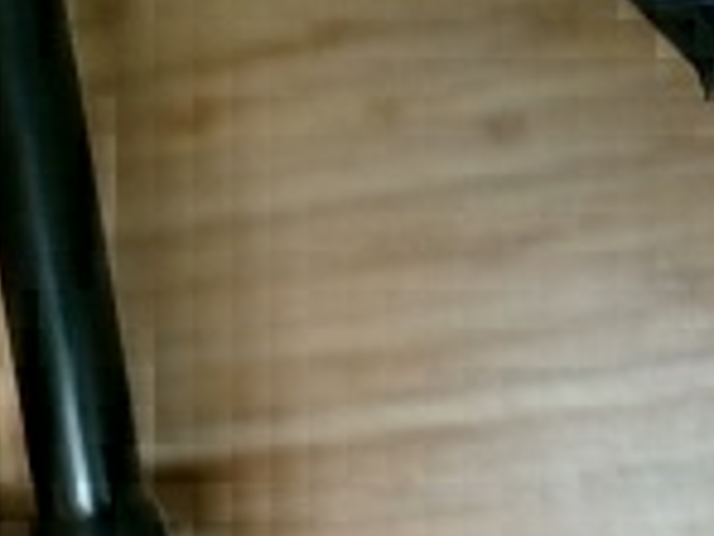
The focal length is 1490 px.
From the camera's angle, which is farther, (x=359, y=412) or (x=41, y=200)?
(x=359, y=412)

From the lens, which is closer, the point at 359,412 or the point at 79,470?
the point at 79,470

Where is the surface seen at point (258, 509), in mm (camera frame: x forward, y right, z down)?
(366, -24, 59)

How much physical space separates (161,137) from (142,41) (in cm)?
2.4

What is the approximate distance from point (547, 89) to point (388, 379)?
0.261 feet

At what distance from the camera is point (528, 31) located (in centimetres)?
35.8

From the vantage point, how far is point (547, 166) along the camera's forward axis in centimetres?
35.6

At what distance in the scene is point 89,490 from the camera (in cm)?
29.6

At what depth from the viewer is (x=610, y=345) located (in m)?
0.35

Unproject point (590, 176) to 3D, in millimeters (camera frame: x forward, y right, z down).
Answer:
(354, 56, -22)

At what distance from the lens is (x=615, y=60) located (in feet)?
1.16

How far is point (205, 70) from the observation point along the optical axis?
0.37m

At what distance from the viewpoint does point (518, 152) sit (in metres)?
0.36

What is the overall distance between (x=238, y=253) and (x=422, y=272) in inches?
1.80

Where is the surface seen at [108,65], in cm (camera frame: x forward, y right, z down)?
(37.7, -6.1, -5.0)

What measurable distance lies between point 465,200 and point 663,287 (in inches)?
2.04

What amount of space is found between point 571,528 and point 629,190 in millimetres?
82

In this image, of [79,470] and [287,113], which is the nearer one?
[79,470]

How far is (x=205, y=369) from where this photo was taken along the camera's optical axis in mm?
370

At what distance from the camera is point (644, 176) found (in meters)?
0.35

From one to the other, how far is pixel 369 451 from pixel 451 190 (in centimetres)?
6.6
